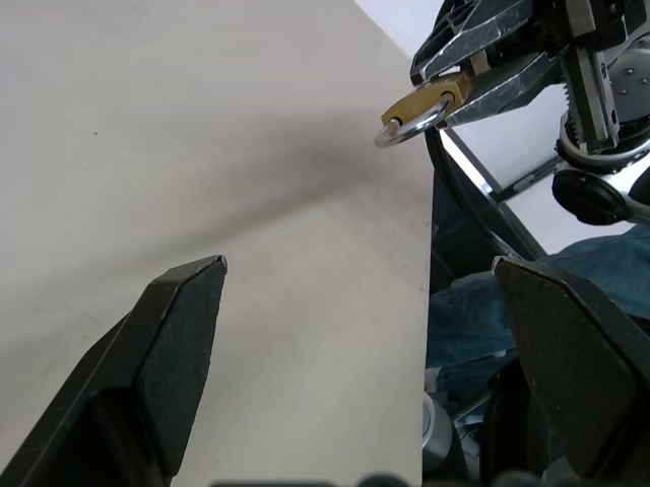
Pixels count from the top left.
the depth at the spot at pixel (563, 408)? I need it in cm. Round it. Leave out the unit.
7

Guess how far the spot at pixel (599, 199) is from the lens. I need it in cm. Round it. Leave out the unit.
33

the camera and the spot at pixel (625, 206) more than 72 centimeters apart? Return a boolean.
False

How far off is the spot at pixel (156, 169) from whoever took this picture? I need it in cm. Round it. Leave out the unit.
23

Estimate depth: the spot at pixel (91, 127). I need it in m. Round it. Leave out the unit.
0.22

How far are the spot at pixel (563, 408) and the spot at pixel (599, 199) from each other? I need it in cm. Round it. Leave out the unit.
33

